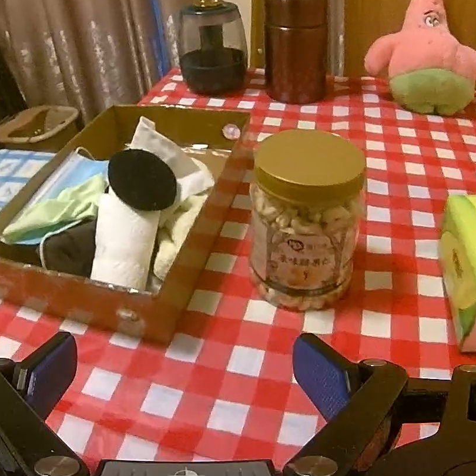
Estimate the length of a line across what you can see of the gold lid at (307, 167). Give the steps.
Real size ≈ 8.7 cm
Opposite edges: (254, 165), (365, 170)
Size in the image = √((365 - 254)² + (170 - 165)²) = 111 px
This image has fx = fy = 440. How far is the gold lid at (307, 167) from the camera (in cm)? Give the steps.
Distance = focal length · real size / size in the image = 440 · 8.7 / 111 = 34.5 cm
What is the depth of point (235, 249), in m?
0.458
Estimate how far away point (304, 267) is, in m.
0.350
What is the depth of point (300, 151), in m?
0.344
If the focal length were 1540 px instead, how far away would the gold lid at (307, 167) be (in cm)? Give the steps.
Distance = focal length · real size / size in the image = 1540 · 8.7 / 111 = 120.7 cm
